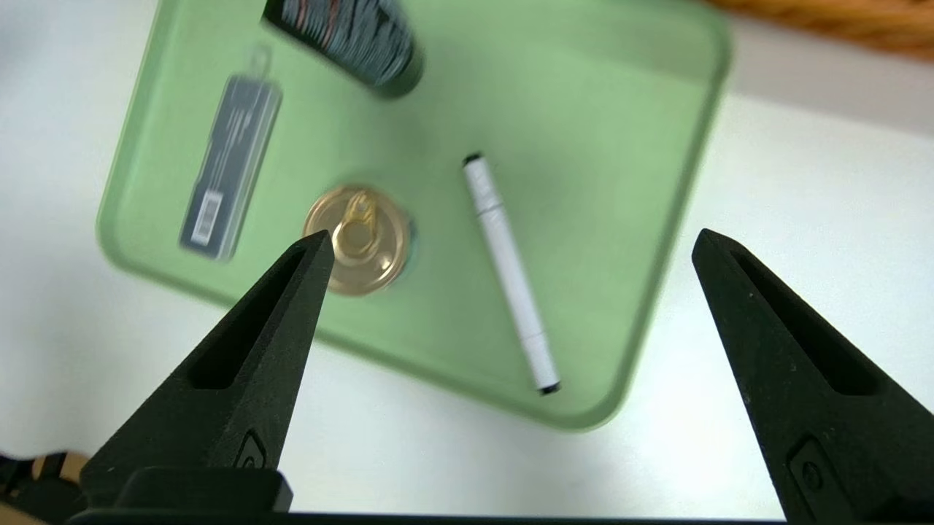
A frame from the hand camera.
<question>Does the gold pull-tab measure narrower than 0.047 m?</question>
<answer>yes</answer>
<question>If the white stick located at x=491, y=212 marks the destination, how far should the gold pull-tab located at x=354, y=238 travel left/right, up/down and forward/back as the camera sees it? Report lengths in m.</question>
<answer>0.081 m right, 0.016 m up, 0.008 m forward</answer>
